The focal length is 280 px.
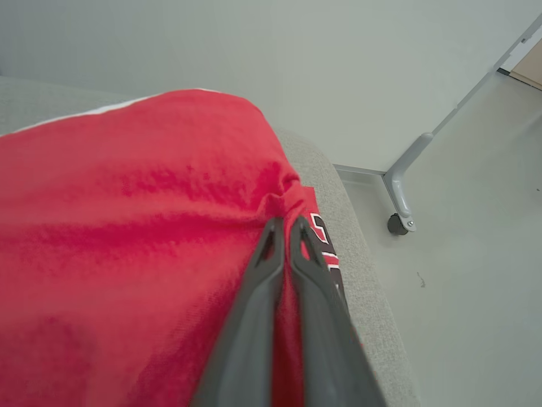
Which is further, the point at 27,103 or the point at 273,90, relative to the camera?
the point at 273,90

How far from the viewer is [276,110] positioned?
0.620 metres

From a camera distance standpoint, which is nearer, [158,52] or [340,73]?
[158,52]

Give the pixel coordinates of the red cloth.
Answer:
(84,237)

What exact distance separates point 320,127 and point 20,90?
1.862 feet

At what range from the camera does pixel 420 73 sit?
1.910ft

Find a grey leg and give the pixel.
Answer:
(400, 186)

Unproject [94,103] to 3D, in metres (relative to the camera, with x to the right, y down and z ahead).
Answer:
(-0.163, -0.092, 0.256)

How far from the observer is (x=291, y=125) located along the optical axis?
2.155ft

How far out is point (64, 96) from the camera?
0.249m

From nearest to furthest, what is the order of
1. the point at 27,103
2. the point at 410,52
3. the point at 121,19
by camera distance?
the point at 27,103 < the point at 121,19 < the point at 410,52

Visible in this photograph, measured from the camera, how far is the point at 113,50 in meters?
0.471

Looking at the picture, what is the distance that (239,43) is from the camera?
1.620 ft

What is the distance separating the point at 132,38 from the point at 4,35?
19.7 centimetres

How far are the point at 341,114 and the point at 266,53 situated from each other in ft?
0.776

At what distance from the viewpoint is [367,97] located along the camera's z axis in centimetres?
62.9

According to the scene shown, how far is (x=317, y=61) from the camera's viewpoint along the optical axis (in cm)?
54.1

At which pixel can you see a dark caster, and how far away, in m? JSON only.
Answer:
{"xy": [394, 224], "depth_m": 0.779}

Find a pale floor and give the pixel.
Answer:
(508, 283)

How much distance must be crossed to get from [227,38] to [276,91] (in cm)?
14.3

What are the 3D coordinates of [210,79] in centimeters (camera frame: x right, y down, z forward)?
(-11.7, -24.0, 53.9)
